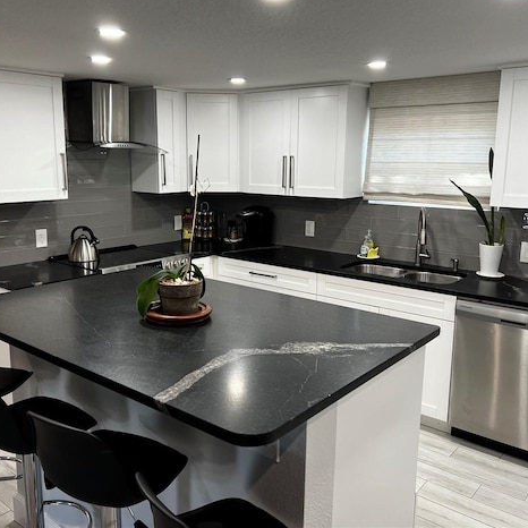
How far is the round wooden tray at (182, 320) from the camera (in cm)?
201.6
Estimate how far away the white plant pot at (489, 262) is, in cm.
342.4
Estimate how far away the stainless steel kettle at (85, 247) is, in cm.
385.9
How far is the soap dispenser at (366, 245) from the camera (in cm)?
410.9
